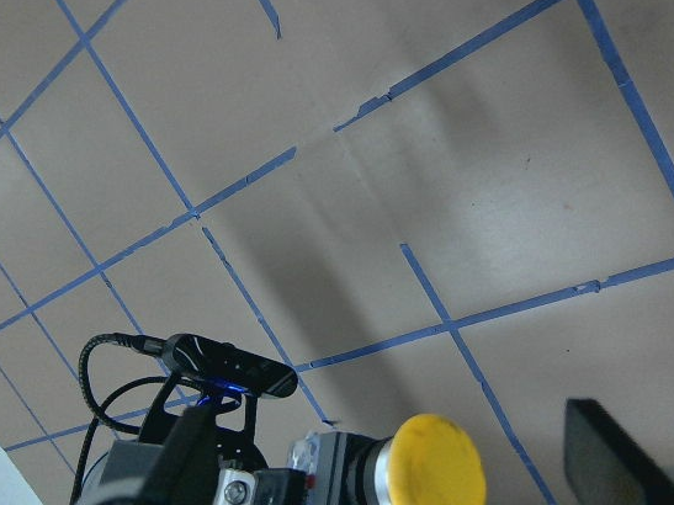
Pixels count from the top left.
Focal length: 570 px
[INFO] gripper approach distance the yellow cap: 5.0 cm
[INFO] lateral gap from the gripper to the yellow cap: Right by 2.1 cm
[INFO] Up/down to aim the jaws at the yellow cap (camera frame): Down
